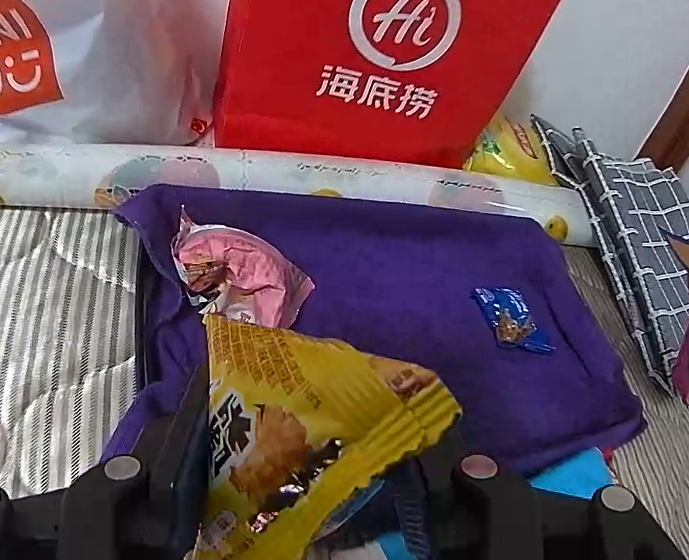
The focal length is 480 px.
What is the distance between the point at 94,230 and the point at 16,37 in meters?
0.14

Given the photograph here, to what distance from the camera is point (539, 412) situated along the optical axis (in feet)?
1.01

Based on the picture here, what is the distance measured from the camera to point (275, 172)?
0.32 m

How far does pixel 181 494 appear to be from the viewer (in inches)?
2.86

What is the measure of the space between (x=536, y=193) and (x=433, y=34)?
0.635 feet

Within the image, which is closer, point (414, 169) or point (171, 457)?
point (171, 457)

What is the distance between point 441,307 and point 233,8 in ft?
0.92

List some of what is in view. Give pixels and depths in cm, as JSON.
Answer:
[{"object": "purple towel", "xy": [384, 275], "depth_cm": 34.5}, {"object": "yellow snack packet", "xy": [306, 440], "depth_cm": 7.7}, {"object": "small blue candy", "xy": [512, 319], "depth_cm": 34.4}, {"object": "pink wrapper", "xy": [240, 271], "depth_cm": 24.9}]

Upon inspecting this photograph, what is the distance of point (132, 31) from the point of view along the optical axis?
0.25 meters

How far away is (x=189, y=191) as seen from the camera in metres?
0.29

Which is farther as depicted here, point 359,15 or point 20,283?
point 359,15

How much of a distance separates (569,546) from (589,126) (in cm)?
68.5

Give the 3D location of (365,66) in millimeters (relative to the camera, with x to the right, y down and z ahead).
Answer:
(18, -158, 330)

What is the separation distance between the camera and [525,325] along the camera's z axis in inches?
13.61

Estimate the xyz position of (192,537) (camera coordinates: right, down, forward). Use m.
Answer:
(-0.027, 0.048, 0.075)

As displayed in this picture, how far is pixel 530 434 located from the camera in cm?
29.4

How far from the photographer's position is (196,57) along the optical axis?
1.285ft

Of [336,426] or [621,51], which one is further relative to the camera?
[621,51]
